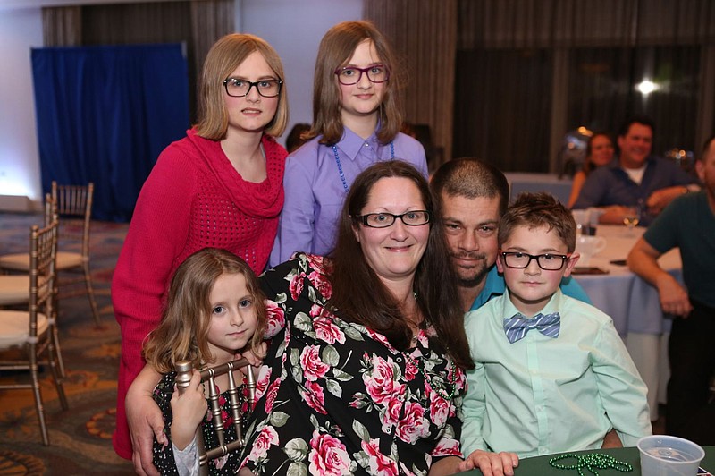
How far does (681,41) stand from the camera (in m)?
7.99

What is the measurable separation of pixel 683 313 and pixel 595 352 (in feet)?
5.35

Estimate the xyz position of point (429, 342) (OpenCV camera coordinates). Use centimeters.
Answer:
(17, 25, 172)

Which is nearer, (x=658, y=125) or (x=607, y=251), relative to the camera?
(x=607, y=251)

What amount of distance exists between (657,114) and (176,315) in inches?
303

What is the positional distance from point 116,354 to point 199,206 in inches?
121

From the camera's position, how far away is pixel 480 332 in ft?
5.98

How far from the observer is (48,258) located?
372 cm

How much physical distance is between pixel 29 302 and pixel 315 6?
23.0 ft

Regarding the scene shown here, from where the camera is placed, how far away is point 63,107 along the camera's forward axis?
35.3ft

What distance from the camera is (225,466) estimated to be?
5.59 feet

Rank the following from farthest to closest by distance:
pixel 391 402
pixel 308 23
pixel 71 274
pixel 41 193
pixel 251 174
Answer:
pixel 41 193, pixel 308 23, pixel 71 274, pixel 251 174, pixel 391 402

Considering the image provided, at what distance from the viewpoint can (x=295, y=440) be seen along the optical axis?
5.12 feet

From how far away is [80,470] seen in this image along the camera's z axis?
10.3 ft

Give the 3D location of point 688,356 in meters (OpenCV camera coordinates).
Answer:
(1.44, 0.52, 3.13)

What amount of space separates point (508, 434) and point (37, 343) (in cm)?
260

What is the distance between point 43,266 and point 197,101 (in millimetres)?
1949

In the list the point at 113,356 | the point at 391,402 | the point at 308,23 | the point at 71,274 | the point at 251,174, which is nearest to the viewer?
the point at 391,402

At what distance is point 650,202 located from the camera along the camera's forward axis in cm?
434

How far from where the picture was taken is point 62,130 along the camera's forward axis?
1084cm

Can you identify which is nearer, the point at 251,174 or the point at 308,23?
the point at 251,174

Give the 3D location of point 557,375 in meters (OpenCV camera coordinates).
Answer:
(0.47, 0.32, 1.70)

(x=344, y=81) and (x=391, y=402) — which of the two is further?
(x=344, y=81)
